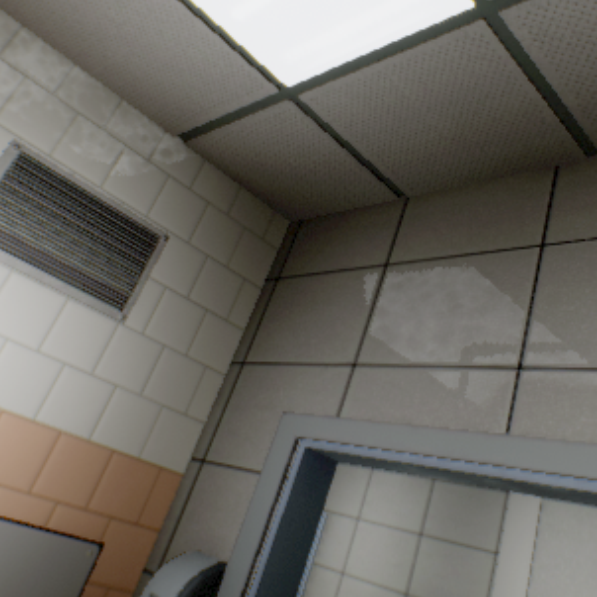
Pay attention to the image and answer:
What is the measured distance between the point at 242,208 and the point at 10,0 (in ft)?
4.64

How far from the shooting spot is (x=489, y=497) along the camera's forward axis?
5.58m

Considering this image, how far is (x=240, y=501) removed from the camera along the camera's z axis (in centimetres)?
289

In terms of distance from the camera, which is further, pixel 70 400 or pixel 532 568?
pixel 532 568

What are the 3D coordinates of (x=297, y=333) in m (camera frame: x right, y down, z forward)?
(0.01, 0.15, 3.16)

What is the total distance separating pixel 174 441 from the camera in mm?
3268

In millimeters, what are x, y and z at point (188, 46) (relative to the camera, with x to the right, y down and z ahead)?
(-436, -1033, 2570)

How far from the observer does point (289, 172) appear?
3.22m

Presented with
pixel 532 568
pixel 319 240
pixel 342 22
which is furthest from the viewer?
pixel 532 568

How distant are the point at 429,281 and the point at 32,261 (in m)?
1.67

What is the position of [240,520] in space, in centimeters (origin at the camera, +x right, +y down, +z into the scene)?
(-21, 89, 283)

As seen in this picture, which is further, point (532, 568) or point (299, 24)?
point (532, 568)

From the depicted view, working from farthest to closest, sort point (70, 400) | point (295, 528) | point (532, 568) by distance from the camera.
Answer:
point (532, 568) → point (70, 400) → point (295, 528)

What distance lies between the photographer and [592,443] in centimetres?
179

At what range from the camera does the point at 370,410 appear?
2552 millimetres

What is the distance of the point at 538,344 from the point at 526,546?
3.66 metres

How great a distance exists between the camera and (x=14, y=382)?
2846mm

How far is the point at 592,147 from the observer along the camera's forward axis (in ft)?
7.31

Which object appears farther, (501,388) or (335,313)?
(335,313)

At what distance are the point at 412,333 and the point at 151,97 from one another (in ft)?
5.42

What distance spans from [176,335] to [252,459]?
2.41 feet

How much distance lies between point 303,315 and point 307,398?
0.48 metres

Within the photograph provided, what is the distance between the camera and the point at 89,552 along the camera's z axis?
301 cm
